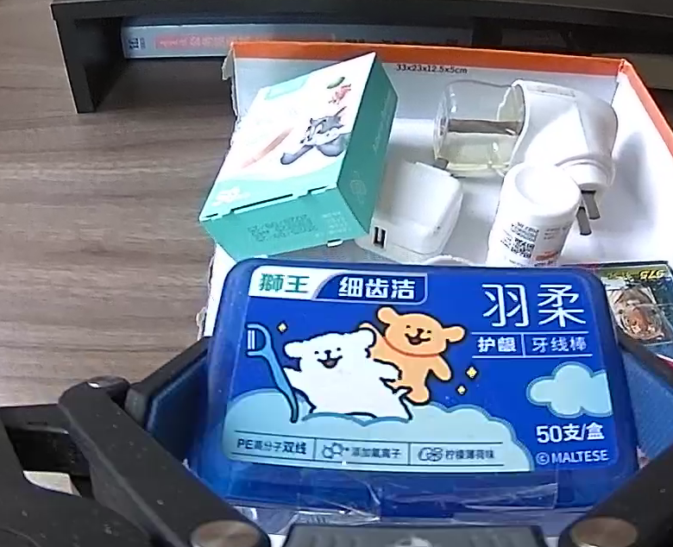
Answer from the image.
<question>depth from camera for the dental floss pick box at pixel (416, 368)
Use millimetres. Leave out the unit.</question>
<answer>124</answer>
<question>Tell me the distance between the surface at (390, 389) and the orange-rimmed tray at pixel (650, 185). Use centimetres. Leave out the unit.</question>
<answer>24.9</answer>
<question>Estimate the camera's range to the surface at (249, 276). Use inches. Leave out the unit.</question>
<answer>5.5</answer>
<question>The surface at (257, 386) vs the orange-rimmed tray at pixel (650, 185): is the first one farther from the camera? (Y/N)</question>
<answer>N</answer>
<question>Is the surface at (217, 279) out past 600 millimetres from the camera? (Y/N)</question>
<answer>N</answer>
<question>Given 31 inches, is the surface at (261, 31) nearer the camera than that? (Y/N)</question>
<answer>Y</answer>
